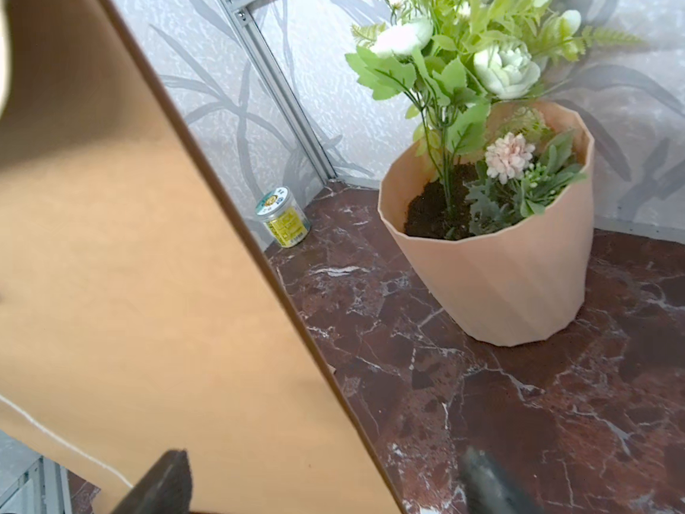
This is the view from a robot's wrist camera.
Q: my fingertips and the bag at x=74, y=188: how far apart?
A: 85 millimeters
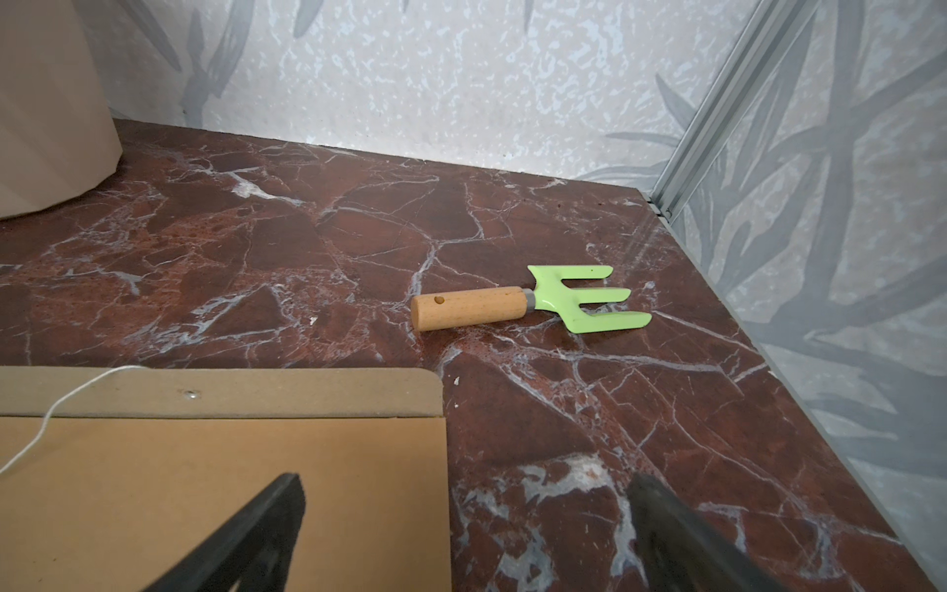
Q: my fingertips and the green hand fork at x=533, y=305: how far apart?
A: 163 millimeters
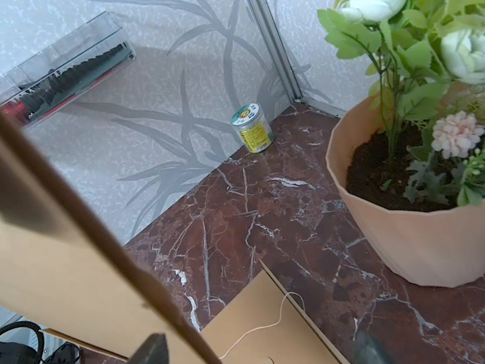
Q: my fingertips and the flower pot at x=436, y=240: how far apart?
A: 254 millimeters
